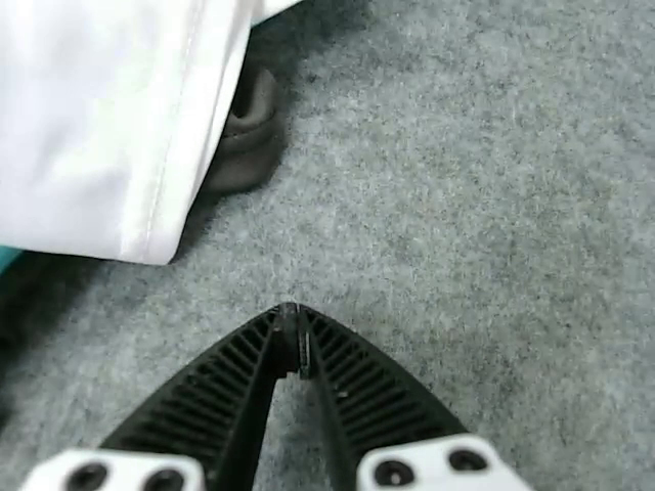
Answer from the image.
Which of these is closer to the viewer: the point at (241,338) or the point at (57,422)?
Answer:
the point at (241,338)
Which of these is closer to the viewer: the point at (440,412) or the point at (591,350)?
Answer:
the point at (440,412)
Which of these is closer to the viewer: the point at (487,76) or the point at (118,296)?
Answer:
the point at (118,296)
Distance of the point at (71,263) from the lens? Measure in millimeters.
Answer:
154 mm
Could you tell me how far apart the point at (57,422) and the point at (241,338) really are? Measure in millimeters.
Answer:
72 mm
